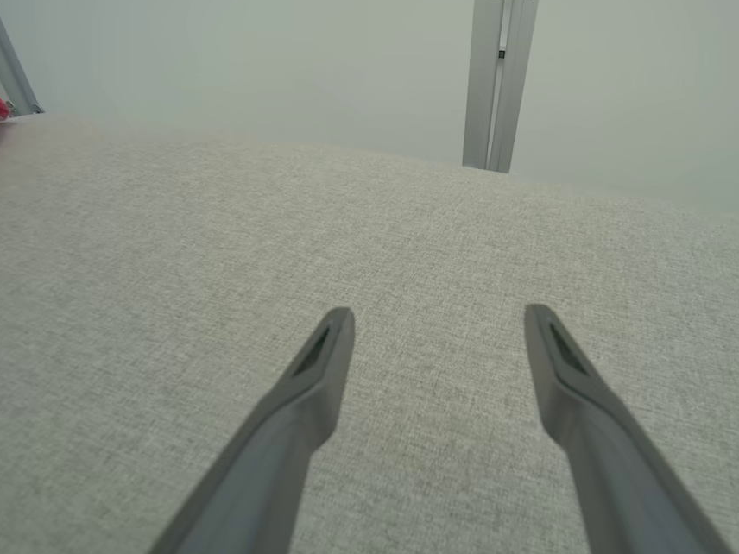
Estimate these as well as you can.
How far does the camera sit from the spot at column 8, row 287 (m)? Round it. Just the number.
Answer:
0.23
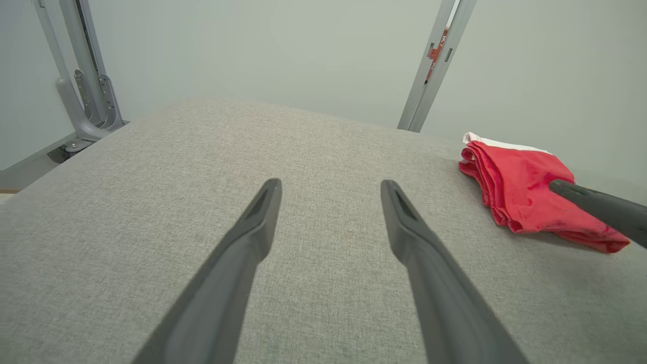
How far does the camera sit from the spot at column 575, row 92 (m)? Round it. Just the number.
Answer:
0.67
